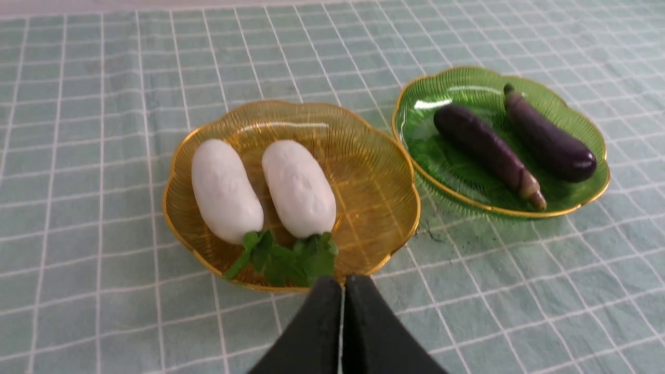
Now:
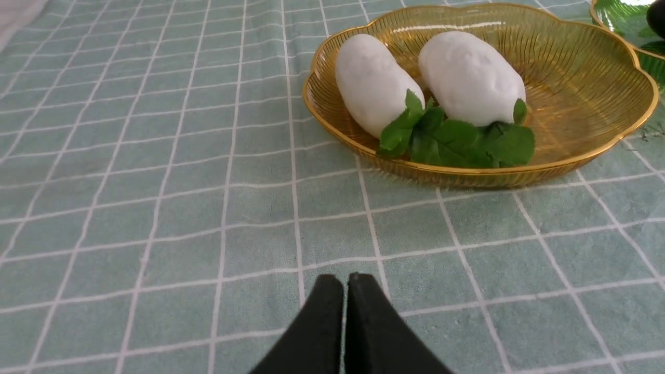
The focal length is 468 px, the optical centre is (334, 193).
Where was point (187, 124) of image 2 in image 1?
[54, 218]
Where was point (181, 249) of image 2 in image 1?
[61, 358]
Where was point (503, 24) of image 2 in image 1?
[329, 124]
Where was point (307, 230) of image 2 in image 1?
[169, 334]
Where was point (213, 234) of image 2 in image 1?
[89, 342]
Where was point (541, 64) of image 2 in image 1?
[356, 159]
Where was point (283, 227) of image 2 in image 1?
[149, 331]
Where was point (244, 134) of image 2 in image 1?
[110, 230]
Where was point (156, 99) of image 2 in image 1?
[19, 186]
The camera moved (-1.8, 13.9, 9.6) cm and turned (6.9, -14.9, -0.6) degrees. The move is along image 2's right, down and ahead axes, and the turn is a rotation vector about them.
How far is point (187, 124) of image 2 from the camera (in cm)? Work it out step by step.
In image 1: (54, 218)
Lens distortion: small
Without the rotation = (54, 218) rotated by (-6.9, 14.9, 0.6) degrees = (197, 268)
Parallax in y = 268 - 124 = 144 px
Pixels from centre = 268 - 193 = 75 px
Depth = (focal length · move down - pixels from centre · move ahead) / parallax = (468 · 13.9 - 75 · 9.6) / 144 = (6505.2 - 720) / 144 = 5785.2 / 144 = 40.2 cm
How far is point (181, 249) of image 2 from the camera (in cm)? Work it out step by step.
In image 1: (61, 358)
Lens distortion: small
Without the rotation = (61, 358) rotated by (-6.9, 14.9, 0.6) degrees = (195, 400)
Parallax in y = 400 - 249 = 151 px
Pixels from centre = 400 - 193 = 207 px
Depth = (focal length · move down - pixels from centre · move ahead) / parallax = (468 · 13.9 - 207 · 9.6) / 151 = (6505.2 - 1987.2) / 151 = 4518 / 151 = 29.9 cm
